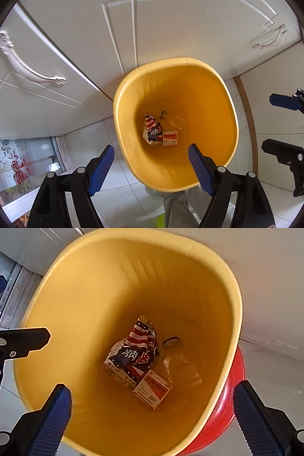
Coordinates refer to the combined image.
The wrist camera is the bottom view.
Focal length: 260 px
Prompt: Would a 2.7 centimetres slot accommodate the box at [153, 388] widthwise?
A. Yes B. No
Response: B.

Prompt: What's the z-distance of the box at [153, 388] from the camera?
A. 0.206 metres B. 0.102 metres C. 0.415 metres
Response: C.

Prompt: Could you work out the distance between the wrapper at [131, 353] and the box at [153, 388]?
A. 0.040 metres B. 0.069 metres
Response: B.

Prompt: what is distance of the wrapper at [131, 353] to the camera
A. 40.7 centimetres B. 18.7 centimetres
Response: A.

